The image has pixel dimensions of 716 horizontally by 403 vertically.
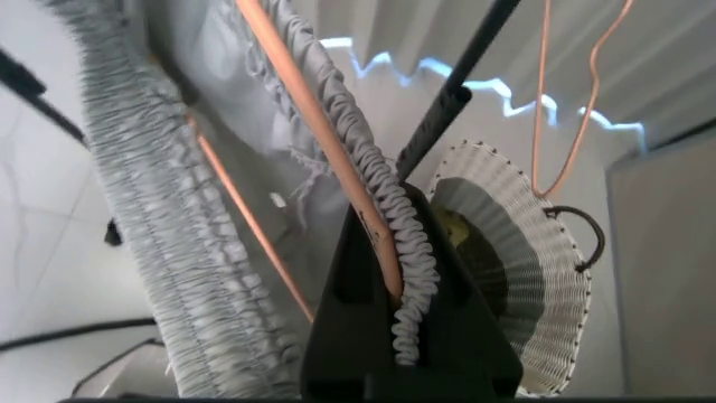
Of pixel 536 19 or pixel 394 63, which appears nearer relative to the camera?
pixel 536 19

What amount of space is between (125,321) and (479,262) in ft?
3.31

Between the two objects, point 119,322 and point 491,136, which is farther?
point 491,136

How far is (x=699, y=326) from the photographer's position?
38.89 inches

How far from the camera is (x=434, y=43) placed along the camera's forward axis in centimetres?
120.7

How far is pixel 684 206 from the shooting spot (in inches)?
41.83

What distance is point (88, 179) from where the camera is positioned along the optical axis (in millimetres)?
1085

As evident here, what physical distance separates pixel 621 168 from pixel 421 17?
0.89 metres

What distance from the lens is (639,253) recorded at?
3.855 ft

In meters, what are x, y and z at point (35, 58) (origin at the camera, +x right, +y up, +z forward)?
(-1.049, 0.467, 1.173)

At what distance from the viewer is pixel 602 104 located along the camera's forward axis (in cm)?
128.3

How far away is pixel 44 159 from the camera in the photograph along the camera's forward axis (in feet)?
3.56

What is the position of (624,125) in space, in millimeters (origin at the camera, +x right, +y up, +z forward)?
(1050, 291, 1380)

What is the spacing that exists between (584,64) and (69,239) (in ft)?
5.37

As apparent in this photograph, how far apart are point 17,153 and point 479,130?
4.974 ft

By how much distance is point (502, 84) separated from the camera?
137.3cm

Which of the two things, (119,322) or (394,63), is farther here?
(394,63)

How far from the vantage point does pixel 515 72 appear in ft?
4.23

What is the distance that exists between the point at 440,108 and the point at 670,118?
123.5cm

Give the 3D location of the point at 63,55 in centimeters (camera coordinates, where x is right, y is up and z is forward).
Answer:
(-97.1, 48.5, 119.0)

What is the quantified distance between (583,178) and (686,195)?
314 mm
